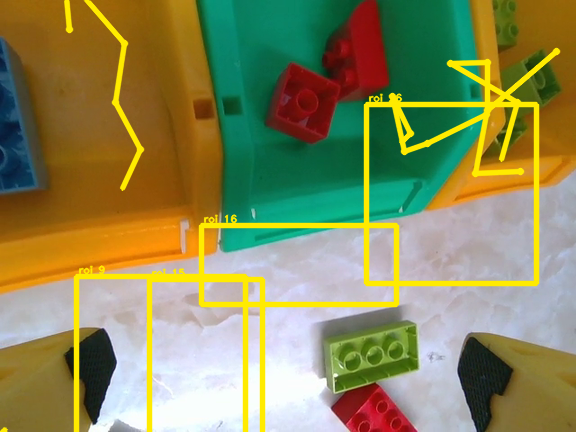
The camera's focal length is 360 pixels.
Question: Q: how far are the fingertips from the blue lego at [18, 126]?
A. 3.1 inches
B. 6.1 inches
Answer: B

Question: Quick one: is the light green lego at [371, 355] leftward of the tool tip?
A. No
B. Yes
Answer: A

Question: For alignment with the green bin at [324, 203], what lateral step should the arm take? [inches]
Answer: 0.8 inches to the right

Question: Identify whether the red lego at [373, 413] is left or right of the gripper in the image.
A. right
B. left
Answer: A

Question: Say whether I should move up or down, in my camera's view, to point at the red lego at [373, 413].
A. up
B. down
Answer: B

